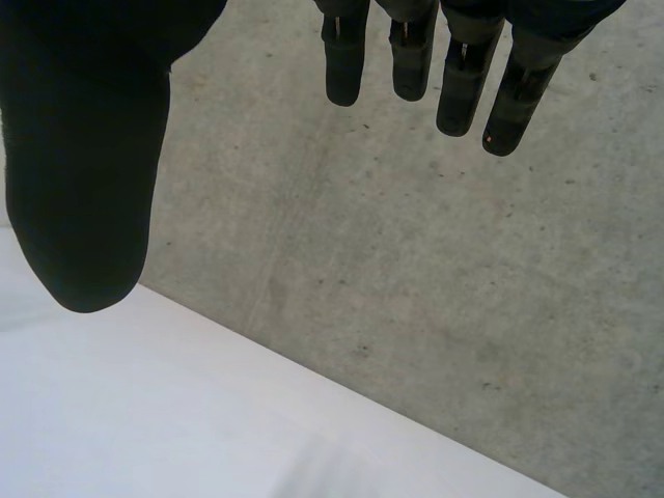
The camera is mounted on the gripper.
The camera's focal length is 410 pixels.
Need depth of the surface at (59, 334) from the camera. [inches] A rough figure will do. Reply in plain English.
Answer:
From the lens, the surface at (59, 334) is about 21 inches away.
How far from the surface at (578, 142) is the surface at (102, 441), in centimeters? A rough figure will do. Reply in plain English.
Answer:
distance from the surface at (102, 441) to the surface at (578, 142) is roughly 71 centimeters
